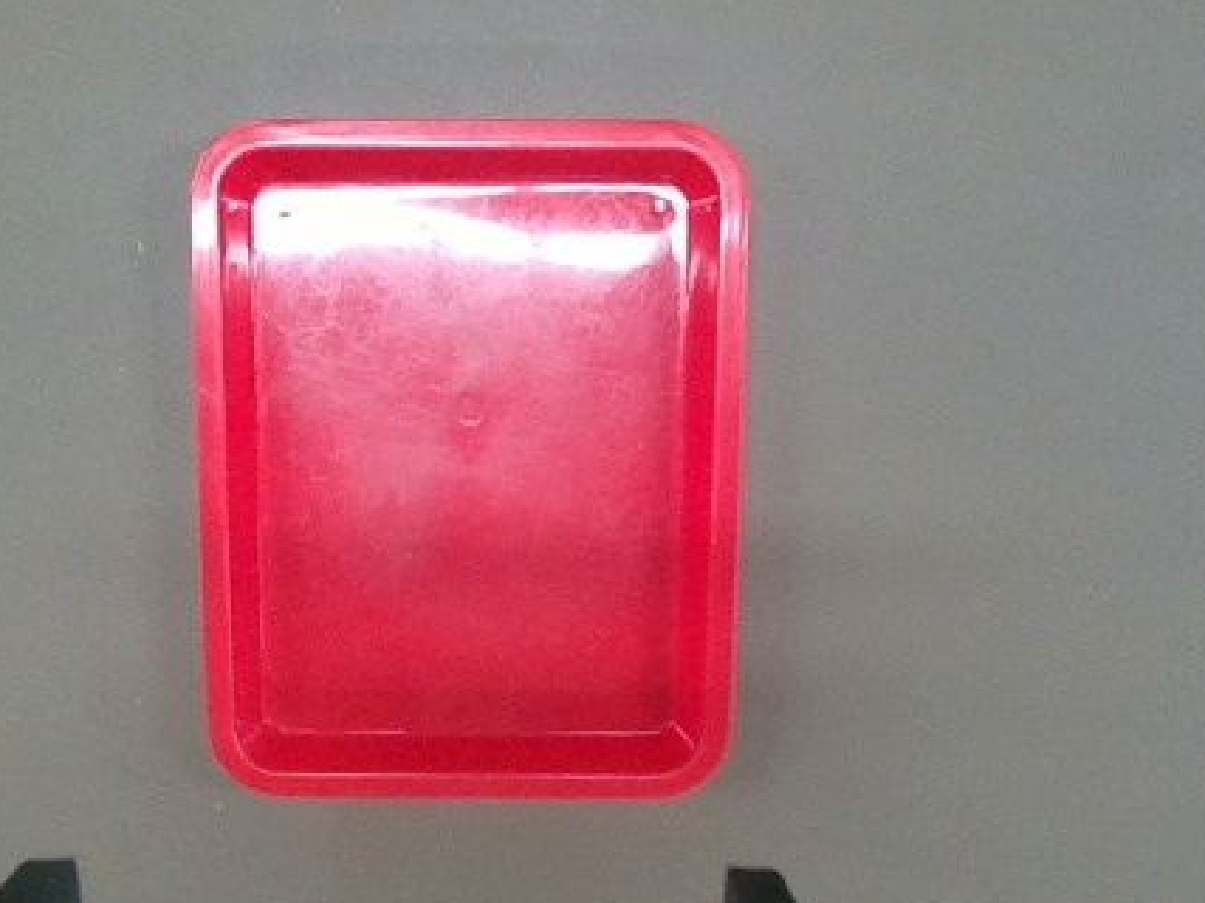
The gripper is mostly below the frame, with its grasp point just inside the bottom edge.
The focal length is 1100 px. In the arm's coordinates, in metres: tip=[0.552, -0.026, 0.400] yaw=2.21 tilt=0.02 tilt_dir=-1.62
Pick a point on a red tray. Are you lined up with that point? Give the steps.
Red tray: at (213, 464)
Where the gripper would land: (471, 531)
Gap right in the picture ~ -0.125 m
Gap up in the picture ~ 0.038 m
Picture right, in the arm's axes = (cos(yaw), sin(yaw)) = (cos(2.21), sin(2.21)) = (-0.597, 0.803)
Picture up, in the arm's axes = (-sin(yaw), cos(yaw)) = (-0.803, -0.597)
Move = gap right * picture right + gap up * picture up = -0.125 * (-0.597, 0.803) + 0.038 * (-0.803, -0.597) = (0.044, -0.123) m
New position = tip + move = (0.552, -0.026) + (0.044, -0.123) = (0.596, -0.149) m
Distance to move = sqrt(0.044**2 + (-0.123)**2) = 0.131 m
Lined up (within 0.02 m)? 0.131 >= 0.02, so no
